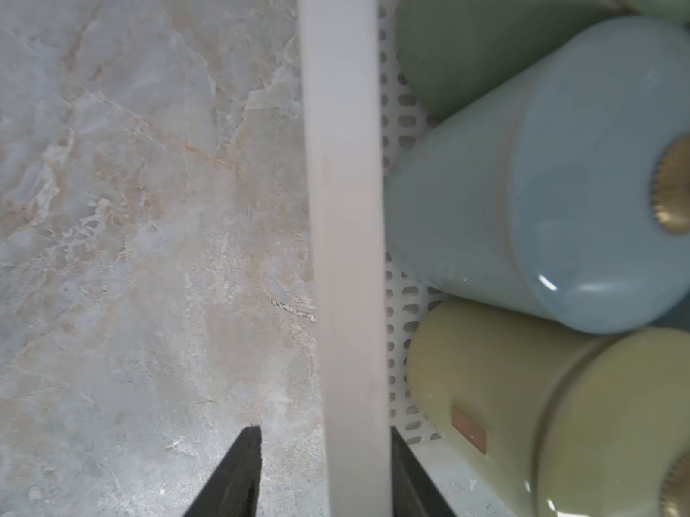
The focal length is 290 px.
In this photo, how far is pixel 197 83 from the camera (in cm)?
14.1

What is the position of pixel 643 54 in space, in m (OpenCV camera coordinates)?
(0.077, -0.049, 0.086)

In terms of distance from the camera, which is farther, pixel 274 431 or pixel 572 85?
pixel 274 431

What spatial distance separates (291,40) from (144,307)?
149 millimetres

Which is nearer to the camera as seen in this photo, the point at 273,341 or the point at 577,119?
the point at 577,119

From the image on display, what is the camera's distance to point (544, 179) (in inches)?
3.30

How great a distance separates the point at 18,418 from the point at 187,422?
8.1cm

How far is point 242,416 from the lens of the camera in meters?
0.155

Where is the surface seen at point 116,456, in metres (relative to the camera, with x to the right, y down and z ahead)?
(-0.123, 0.099, 0.140)

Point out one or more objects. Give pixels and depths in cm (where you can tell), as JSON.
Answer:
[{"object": "white basket", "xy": [342, 223]}, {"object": "light-blue tea canister", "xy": [565, 179], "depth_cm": 8.4}, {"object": "yellow-green canister", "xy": [542, 425]}]

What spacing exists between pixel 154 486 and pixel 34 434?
0.065m

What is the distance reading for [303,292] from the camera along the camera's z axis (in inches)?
6.32

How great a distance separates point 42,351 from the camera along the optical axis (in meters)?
0.129

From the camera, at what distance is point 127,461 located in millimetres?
142

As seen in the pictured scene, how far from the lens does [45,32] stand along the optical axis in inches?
4.86

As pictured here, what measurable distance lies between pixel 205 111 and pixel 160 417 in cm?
15.2

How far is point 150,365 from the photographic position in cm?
14.2
